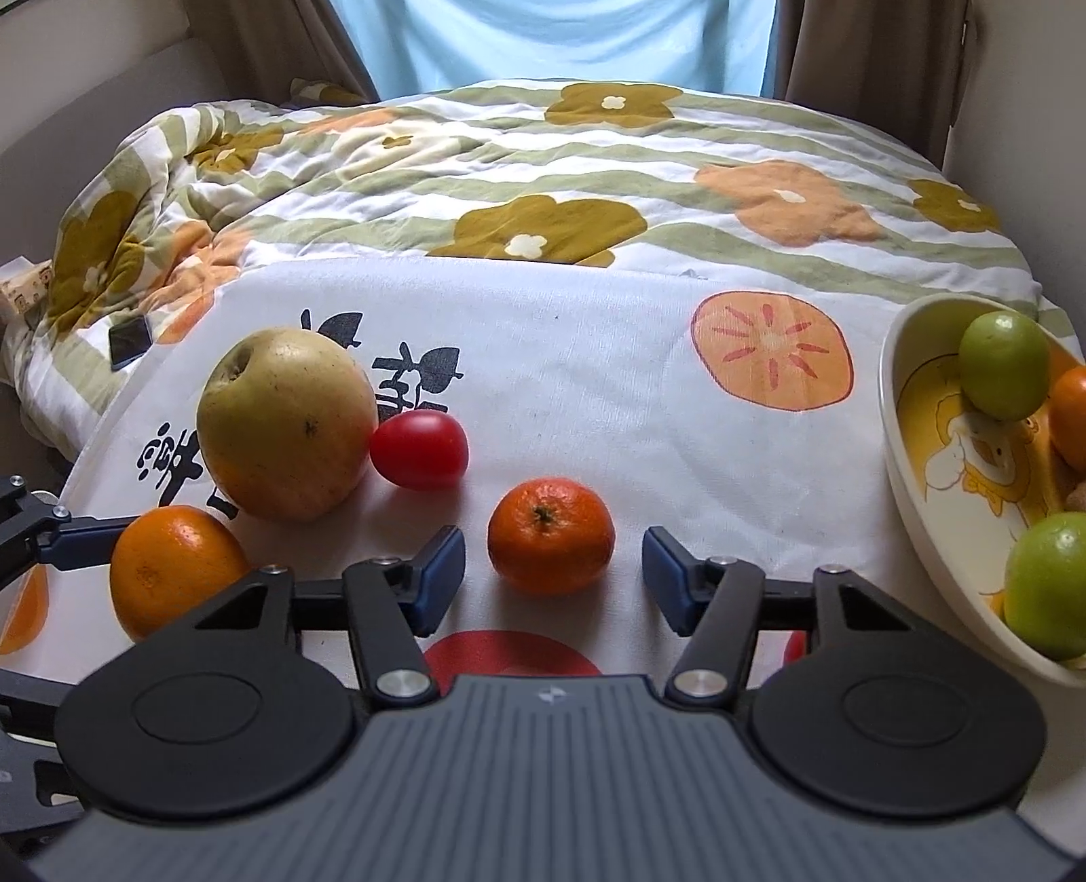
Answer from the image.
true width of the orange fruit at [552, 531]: 3.9cm
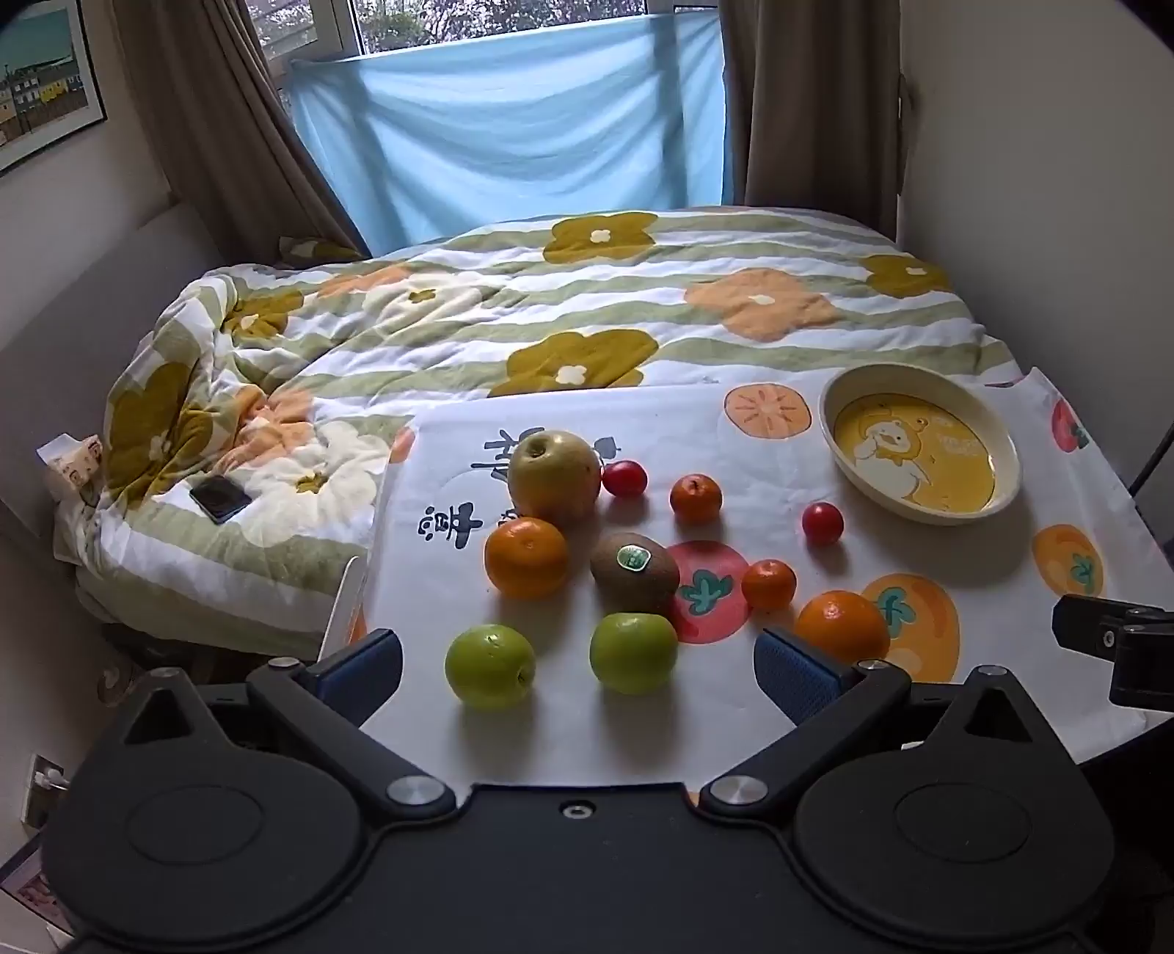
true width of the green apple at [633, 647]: 5.2cm
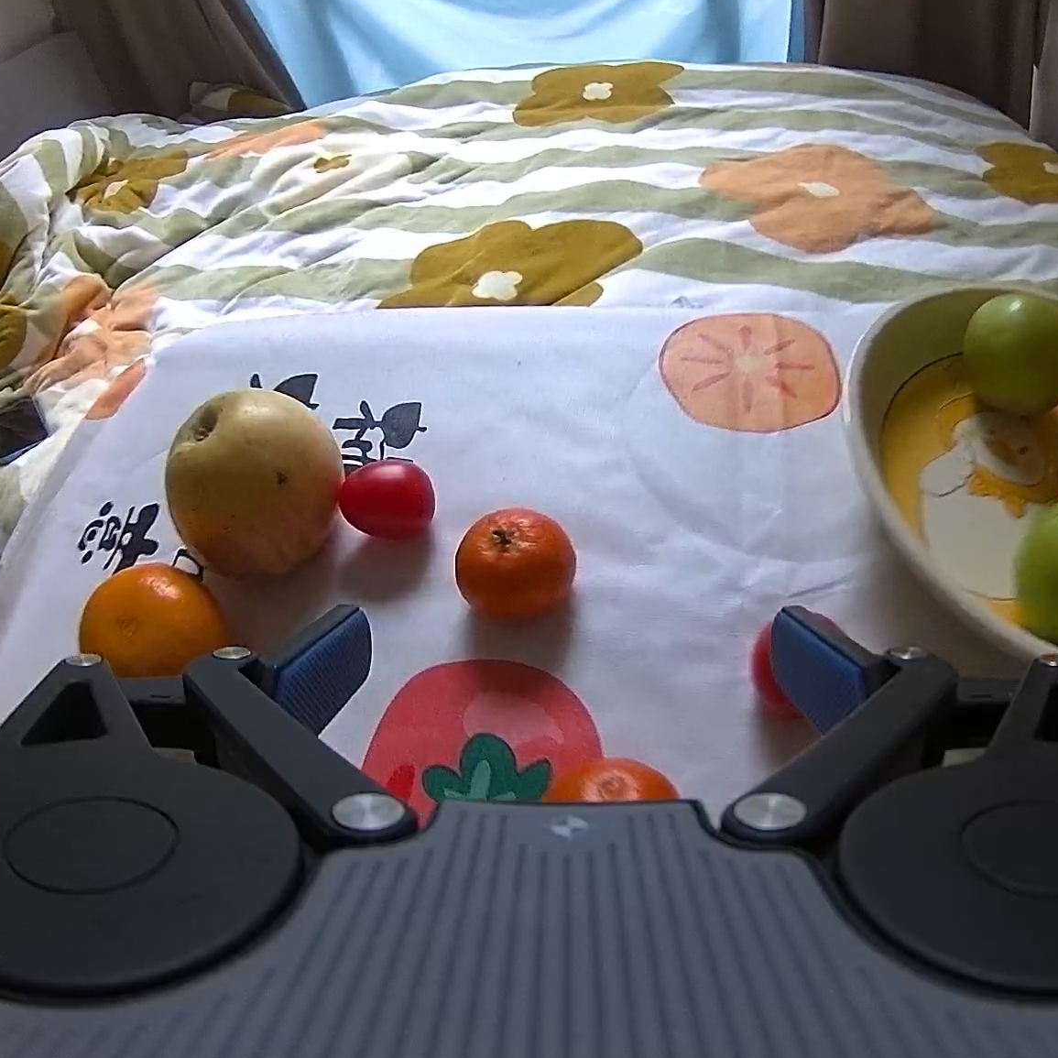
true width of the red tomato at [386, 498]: 3.7cm
